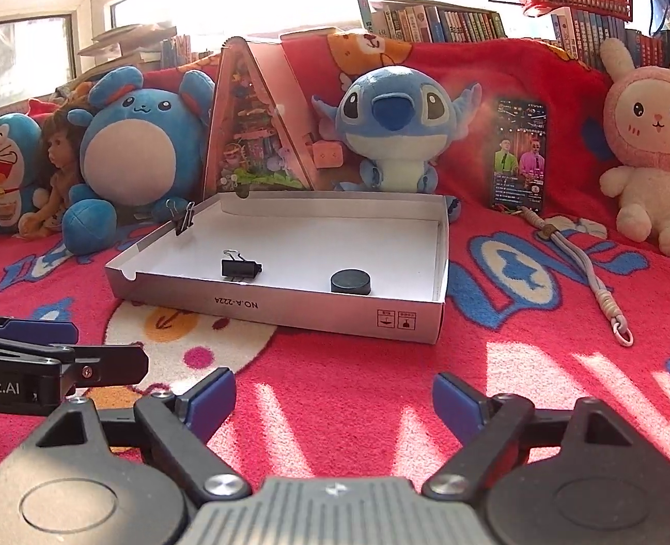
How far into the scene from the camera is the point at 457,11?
47.8 cm

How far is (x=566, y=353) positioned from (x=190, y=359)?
0.870 ft

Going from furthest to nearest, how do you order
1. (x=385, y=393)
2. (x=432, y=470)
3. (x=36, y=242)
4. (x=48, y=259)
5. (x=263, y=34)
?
(x=263, y=34), (x=36, y=242), (x=48, y=259), (x=385, y=393), (x=432, y=470)

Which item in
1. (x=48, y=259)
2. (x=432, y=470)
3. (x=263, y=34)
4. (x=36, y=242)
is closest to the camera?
(x=432, y=470)

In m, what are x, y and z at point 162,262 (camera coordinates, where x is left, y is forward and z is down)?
(0.184, 0.385, -0.011)

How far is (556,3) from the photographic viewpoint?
0.404 meters

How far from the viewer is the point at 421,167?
44.5cm

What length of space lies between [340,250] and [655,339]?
1.017ft

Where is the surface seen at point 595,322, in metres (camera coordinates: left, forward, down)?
(-0.211, 0.259, 0.040)

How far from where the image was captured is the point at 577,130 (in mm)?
448

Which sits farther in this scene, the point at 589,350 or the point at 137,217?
the point at 137,217

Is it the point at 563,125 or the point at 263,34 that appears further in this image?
the point at 263,34

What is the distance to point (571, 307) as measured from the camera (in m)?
0.278

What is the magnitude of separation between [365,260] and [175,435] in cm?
30.8

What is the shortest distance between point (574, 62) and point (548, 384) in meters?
0.454

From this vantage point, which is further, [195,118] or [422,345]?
[195,118]

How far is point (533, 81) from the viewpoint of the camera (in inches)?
17.03

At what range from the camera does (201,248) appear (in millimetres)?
410

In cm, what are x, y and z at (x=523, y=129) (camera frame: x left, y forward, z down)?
(-25.6, 45.7, -19.7)

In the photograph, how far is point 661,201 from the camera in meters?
0.344

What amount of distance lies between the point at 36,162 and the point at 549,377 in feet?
2.622

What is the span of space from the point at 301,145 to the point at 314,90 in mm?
109

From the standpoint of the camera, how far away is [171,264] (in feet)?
1.247
